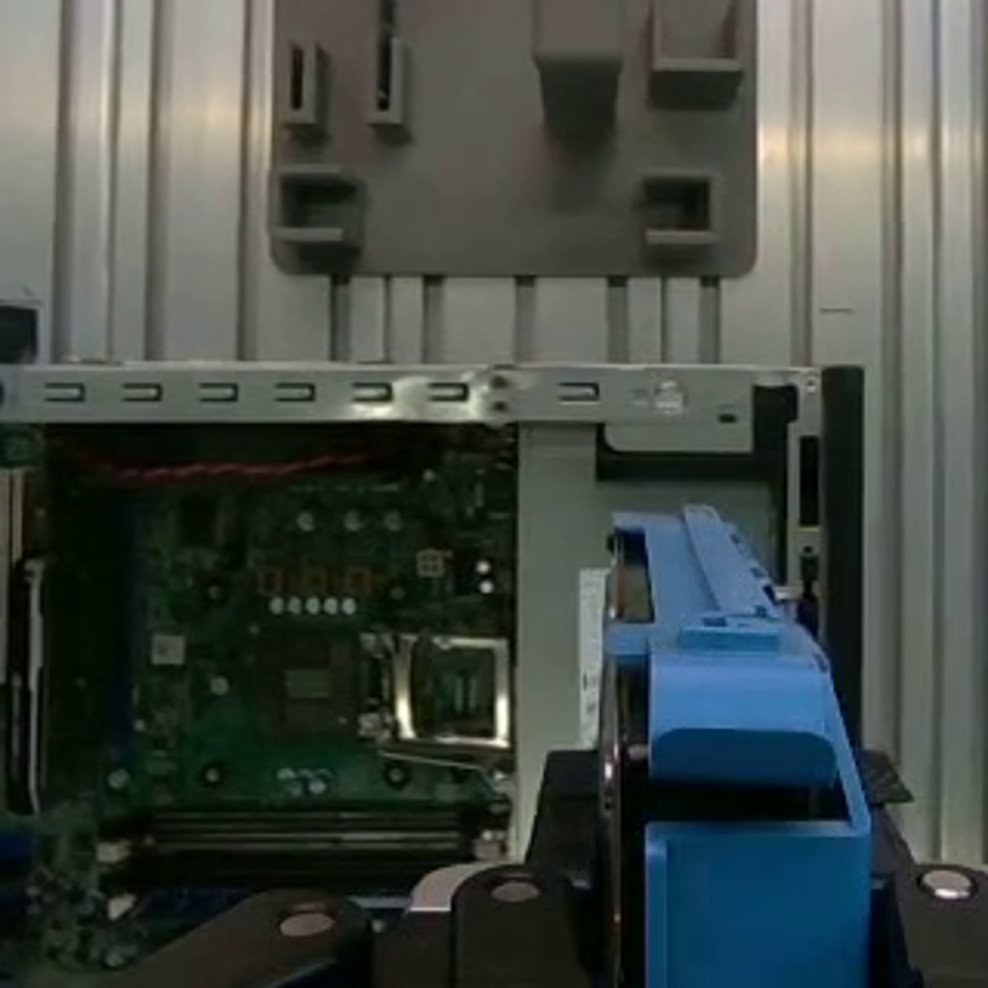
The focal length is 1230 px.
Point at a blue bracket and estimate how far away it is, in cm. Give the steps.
Location: (754, 822)
Edges: (645, 796), (858, 775)
Apparent size = sqrt((858 - 645)^2 + (796 - 775)^2) = 214 px
Physical size: about 2.2 cm
Distance from the camera = focal length * physical size / apparent size = 1230 * 2.2 / 214 = 12.6 cm
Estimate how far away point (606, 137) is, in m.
0.526
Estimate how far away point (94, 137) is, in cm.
52.8
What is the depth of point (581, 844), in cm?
13.4
